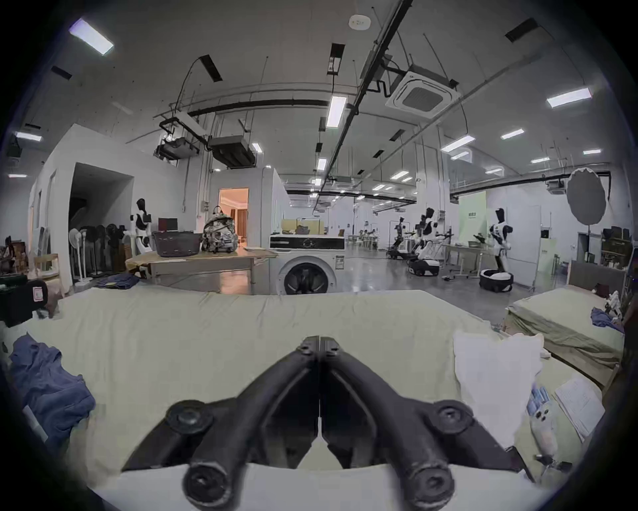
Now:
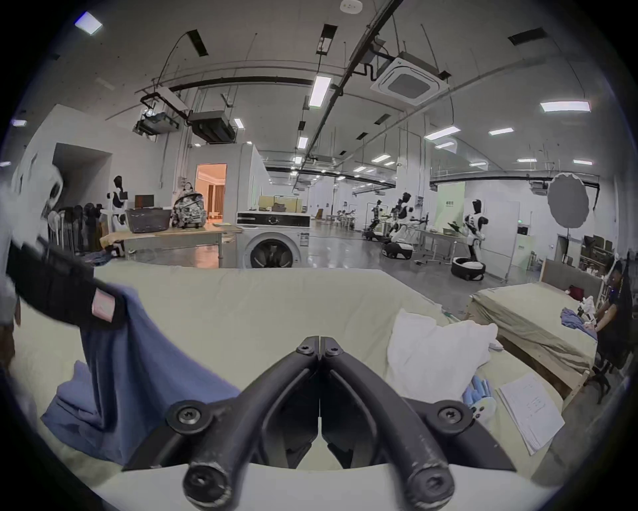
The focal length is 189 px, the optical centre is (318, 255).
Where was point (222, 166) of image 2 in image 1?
[244, 190]
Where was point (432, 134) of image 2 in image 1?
[448, 146]
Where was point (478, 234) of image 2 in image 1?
[504, 243]
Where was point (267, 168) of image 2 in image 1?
[287, 191]
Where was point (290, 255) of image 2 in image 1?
[324, 279]
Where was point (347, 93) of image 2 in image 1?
[362, 112]
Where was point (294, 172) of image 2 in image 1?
[314, 194]
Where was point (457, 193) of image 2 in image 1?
[478, 203]
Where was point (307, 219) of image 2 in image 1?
[342, 241]
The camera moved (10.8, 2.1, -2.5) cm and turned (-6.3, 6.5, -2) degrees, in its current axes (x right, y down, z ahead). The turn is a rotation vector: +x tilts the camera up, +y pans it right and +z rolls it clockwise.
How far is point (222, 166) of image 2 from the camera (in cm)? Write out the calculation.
Match in image 1: (244, 190)
Lens distortion: too large to triangulate
Estimated depth ~ 548.0 cm
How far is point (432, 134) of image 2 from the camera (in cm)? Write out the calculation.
Match in image 1: (448, 146)
Lens distortion: too large to triangulate
Estimated depth ~ 385.2 cm
